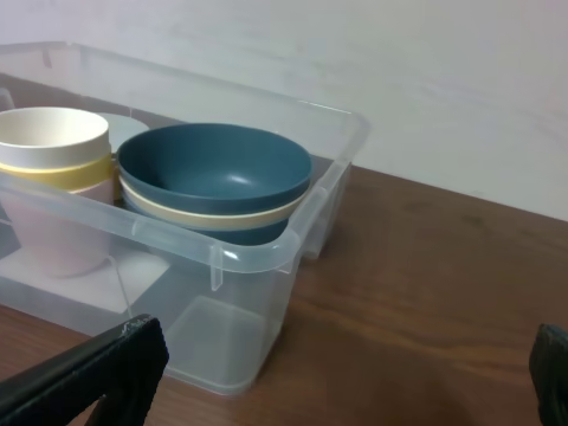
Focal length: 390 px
the yellow cup from gripper fingertips: 10.1 inches.
end effector centering move for the white bowl located at (36, 149): 7.6 inches left, then 0.3 inches up.
the blue bowl located at (210, 169) left/right from fingers: 5.7 inches left.
the white bowl located at (36, 149) depth along approach from fingertips: 6.3 inches.
